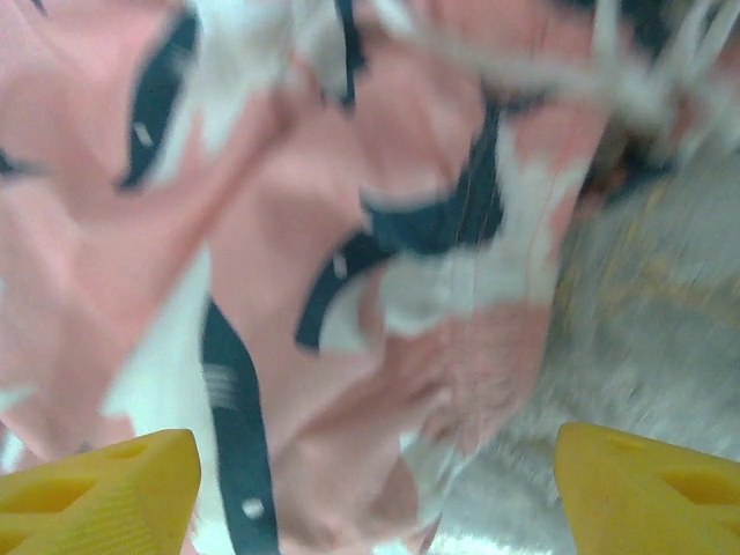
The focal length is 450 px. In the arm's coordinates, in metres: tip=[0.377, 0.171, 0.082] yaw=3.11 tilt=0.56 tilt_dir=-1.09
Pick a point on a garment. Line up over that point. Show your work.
Garment: pixel (283, 230)
Where the gripper would land: (413, 407)
Offset right in the image ≈ -0.032 m
Offset up in the image ≈ 0.050 m
Image right, in the arm's axes = (cos(yaw), sin(yaw)) = (cos(3.11), sin(3.11)) = (-1.000, 0.032)
Image up, in the arm's axes = (-sin(yaw), cos(yaw)) = (-0.032, -1.000)
Move = offset right × image right + offset up × image up = -0.032 × (-1.000, 0.032) + 0.050 × (-0.032, -1.000) = (0.030, -0.051) m
Target = tip + move = (0.377, 0.171) + (0.030, -0.051) = (0.407, 0.120) m
Length of the move = √(0.030² + (-0.051)²) = 0.059 m
Lined up already (within 0.02 m)? 0.059 ≥ 0.02, so no
